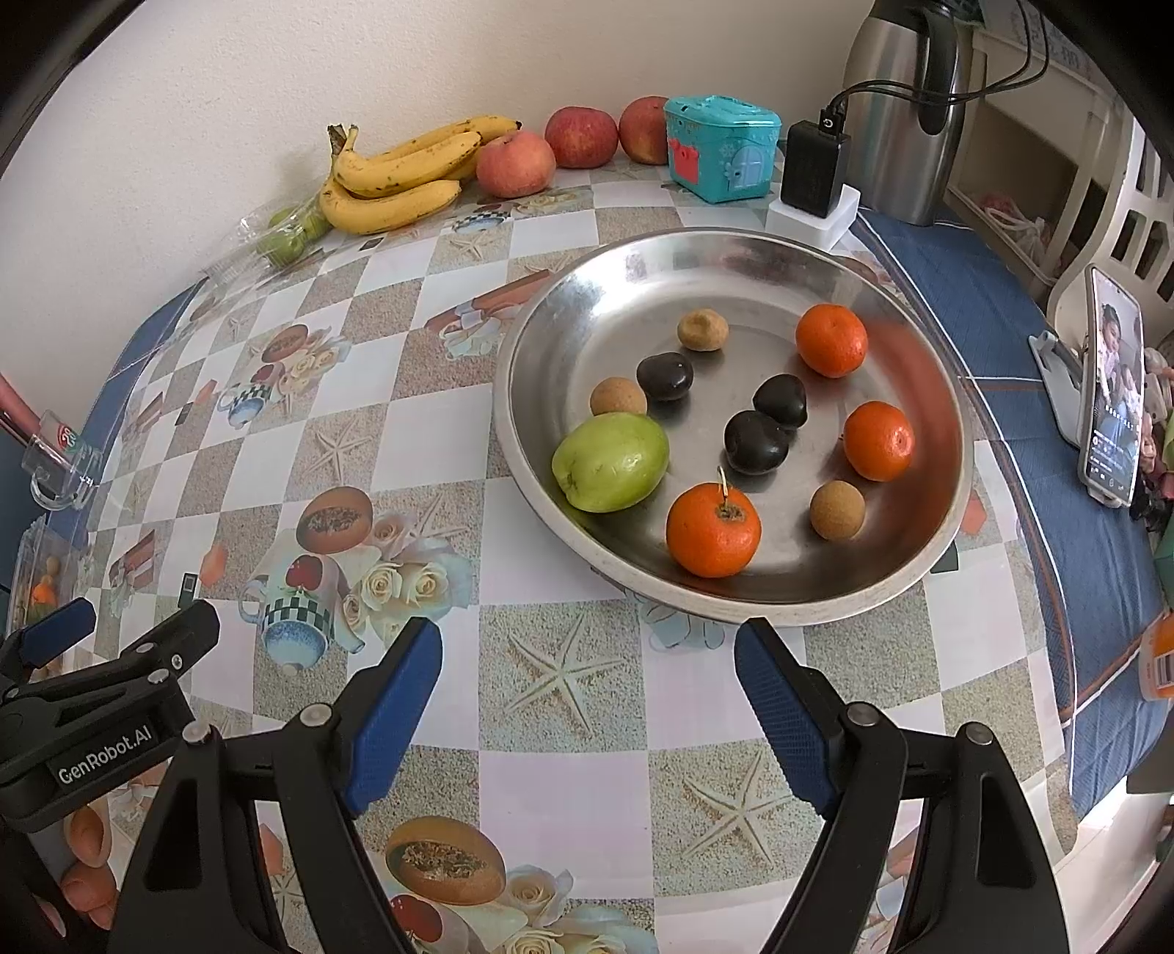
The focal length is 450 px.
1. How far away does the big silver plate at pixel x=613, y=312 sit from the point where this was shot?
The depth is 24.3 centimeters.
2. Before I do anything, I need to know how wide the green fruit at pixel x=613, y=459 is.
4.6 centimeters
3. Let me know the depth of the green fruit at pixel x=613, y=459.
I'd estimate 16.7 centimeters.
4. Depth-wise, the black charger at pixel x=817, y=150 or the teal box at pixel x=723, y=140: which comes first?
Pretty sure it's the black charger.
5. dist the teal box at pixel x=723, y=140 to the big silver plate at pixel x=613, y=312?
Close to 18.8 centimeters.
